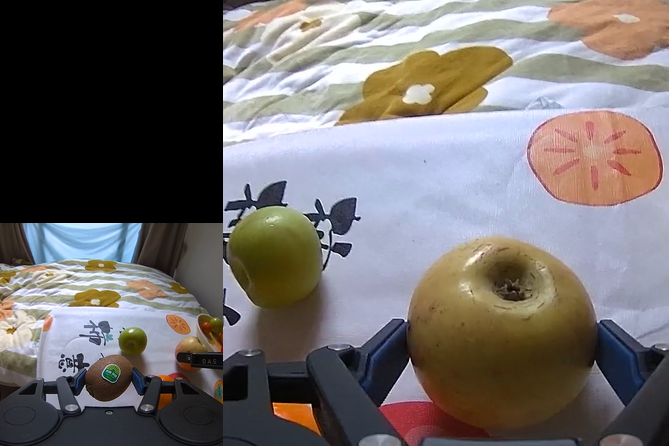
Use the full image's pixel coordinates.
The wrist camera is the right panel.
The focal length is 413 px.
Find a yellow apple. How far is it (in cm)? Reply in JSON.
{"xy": [502, 324], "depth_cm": 10.7}
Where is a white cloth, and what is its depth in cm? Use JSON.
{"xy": [439, 177], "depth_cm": 24.0}
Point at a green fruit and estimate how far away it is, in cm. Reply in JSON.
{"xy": [275, 257], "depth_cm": 17.6}
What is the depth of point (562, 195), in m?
0.22
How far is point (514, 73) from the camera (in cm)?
57.9
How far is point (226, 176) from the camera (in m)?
0.27
